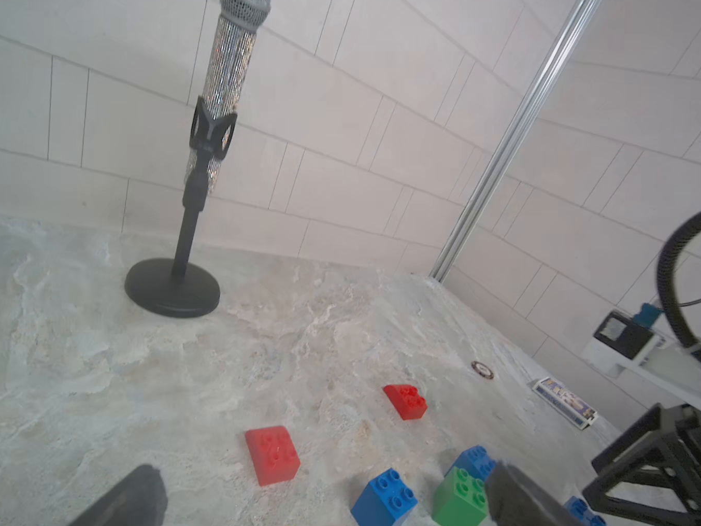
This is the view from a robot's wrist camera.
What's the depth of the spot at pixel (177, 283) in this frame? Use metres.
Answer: 0.408m.
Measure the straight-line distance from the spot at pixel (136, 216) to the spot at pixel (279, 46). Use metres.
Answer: 0.314m.
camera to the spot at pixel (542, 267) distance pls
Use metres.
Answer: 0.808m.
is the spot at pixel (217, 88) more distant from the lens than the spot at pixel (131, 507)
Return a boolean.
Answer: True
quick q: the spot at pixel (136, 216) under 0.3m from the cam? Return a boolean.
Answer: False
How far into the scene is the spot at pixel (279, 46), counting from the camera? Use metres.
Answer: 0.507m.
